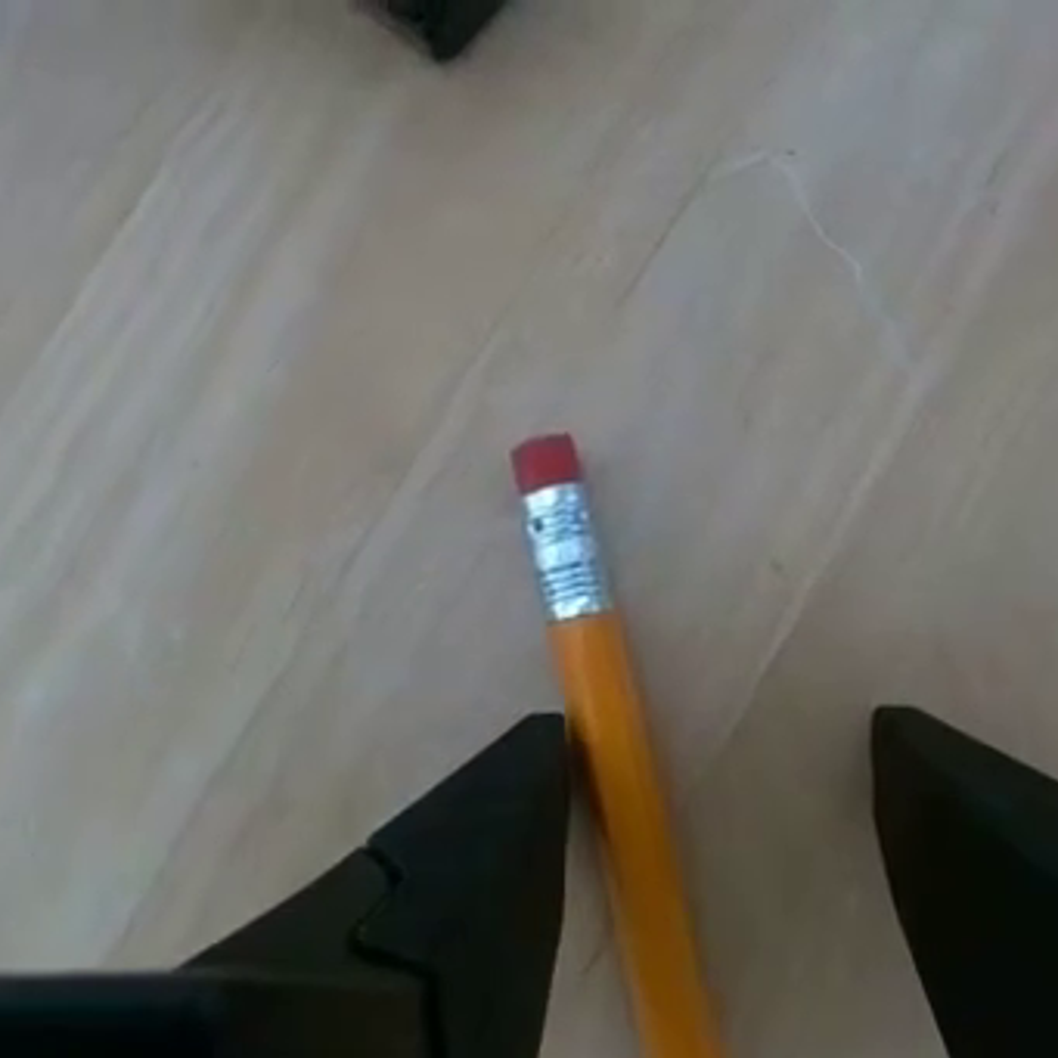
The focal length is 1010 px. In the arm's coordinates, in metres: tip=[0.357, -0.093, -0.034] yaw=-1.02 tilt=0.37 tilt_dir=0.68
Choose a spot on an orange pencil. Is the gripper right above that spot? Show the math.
Orange pencil: pixel (609, 715)
Going straight down, the gripper lands at: (715, 743)
Error right in the picture ≈ -0.010 m
Error up in the picture ≈ 0.006 m
Picture right, in the arm's axes = (cos(yaw), sin(yaw)) = (cos(-1.02), sin(-1.02)) = (0.523, -0.852)
Picture up, in the arm's axes = (-sin(yaw), cos(yaw)) = (0.852, 0.523)
Move = error right × picture right + error up × picture up = -0.010 × (0.523, -0.852) + 0.006 × (0.852, 0.523) = (0.000, 0.012) m
New position = tip + move = (0.357, -0.093) + (0.000, 0.012) = (0.357, -0.081) m
Distance to move = √(0.000² + 0.012²) = 0.012 m
Lined up (within 0.02 m)? 0.012 < 0.02, so yes
